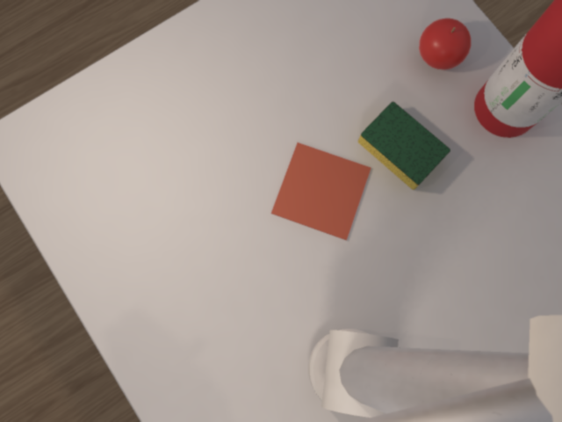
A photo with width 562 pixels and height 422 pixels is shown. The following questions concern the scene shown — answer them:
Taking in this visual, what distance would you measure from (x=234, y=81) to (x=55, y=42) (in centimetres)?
102.9

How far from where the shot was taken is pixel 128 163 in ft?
2.588

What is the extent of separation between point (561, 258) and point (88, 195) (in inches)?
25.09

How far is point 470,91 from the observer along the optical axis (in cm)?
82.7

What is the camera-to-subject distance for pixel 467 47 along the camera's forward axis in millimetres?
787

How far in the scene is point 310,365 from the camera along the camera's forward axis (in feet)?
2.309

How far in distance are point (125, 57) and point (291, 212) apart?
0.331 metres

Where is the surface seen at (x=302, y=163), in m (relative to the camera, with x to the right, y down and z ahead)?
(0.029, -0.064, 0.792)

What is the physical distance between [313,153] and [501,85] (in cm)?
25.1

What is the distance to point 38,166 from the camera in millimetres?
785

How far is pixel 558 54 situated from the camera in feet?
2.008

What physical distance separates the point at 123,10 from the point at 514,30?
1120 mm

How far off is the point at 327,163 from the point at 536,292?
1.050 ft

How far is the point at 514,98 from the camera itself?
2.355 feet

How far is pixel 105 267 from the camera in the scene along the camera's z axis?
2.478ft

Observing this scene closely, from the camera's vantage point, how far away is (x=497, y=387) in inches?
10.13

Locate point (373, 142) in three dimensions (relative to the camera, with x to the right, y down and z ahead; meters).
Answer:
(0.123, -0.090, 0.771)

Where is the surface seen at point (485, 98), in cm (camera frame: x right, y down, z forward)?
(27.2, -15.1, 78.1)
